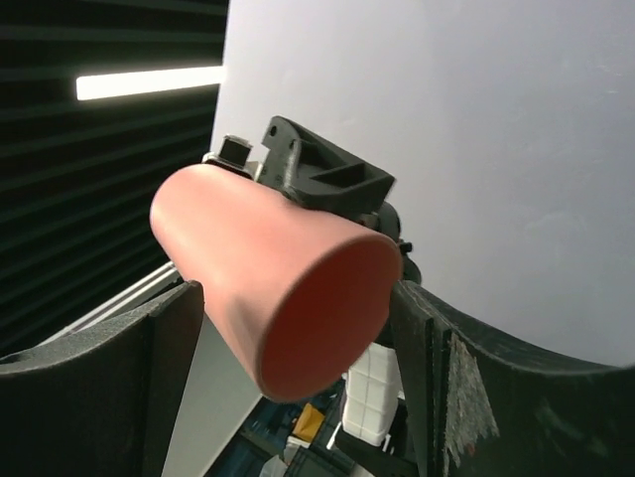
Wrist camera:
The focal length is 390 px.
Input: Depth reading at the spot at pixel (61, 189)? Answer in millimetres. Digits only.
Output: 1988
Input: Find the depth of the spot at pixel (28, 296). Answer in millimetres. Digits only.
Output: 2097
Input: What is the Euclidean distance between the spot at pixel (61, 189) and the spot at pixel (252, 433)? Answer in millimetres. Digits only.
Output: 1955
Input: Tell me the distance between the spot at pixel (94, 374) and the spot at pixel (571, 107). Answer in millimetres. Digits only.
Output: 620
